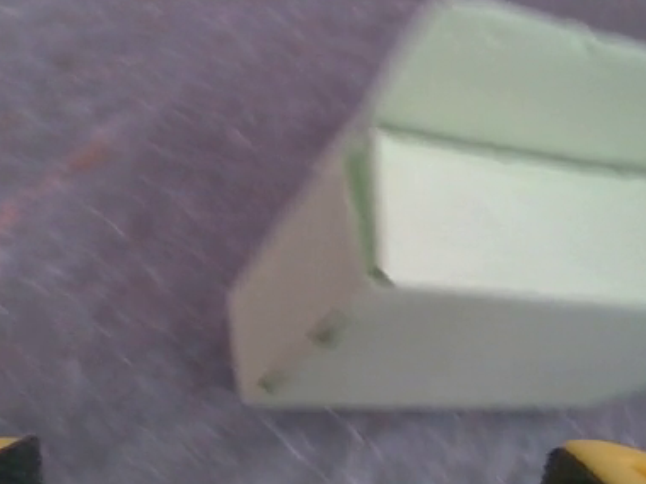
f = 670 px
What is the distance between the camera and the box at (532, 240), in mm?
roughly 166 mm
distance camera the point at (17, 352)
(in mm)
roughly 246 mm
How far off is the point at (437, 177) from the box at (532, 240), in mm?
roughly 28 mm
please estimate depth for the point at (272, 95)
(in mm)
roughly 346 mm
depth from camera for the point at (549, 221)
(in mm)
roughly 170 mm
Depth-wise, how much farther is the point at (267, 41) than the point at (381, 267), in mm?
roughly 220 mm
